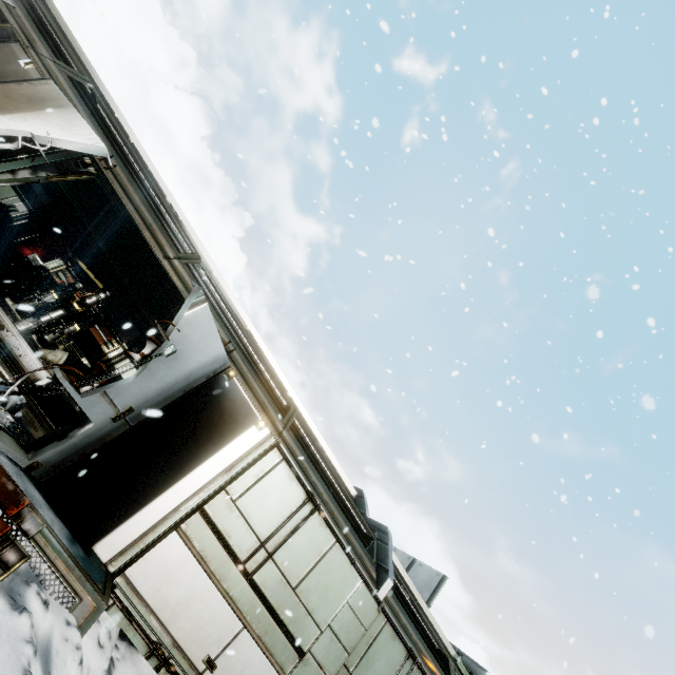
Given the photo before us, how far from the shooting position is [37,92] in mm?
4551

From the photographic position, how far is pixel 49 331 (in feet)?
32.2

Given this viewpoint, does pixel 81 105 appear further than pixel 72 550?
Yes

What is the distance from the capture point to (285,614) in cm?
525

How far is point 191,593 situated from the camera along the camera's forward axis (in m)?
4.68

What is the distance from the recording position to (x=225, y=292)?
8.47 m

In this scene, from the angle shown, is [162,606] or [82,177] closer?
[162,606]

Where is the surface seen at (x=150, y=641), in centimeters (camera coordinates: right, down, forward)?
(-242, 394, 437)

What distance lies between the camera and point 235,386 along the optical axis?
18.3 ft

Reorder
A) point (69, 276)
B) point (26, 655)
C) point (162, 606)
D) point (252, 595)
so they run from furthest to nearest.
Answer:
1. point (69, 276)
2. point (252, 595)
3. point (162, 606)
4. point (26, 655)

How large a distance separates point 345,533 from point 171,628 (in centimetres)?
309

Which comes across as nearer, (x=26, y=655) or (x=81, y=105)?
(x=26, y=655)

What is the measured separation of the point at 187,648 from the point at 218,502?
5.94 ft

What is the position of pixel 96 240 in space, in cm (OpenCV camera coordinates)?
(-788, -316, 1104)

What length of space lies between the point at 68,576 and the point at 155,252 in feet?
14.0

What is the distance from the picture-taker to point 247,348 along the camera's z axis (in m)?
7.36

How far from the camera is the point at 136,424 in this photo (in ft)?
15.5

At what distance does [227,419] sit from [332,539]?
279 cm

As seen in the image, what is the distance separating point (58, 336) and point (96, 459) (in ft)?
24.5

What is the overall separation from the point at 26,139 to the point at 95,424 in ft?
13.4

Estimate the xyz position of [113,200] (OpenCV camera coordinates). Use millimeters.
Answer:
(-6604, -4025, 9945)

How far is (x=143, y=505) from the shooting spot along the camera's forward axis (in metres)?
4.70

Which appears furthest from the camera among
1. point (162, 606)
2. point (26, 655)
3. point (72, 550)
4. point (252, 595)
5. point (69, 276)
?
point (69, 276)
